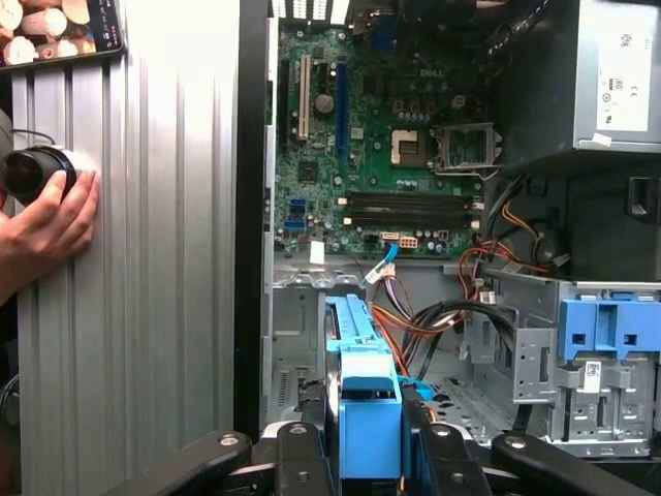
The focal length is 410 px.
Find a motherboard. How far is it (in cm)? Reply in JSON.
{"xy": [388, 140], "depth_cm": 44.9}
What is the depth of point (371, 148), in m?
0.45
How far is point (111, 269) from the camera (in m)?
0.45
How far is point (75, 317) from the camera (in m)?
0.45
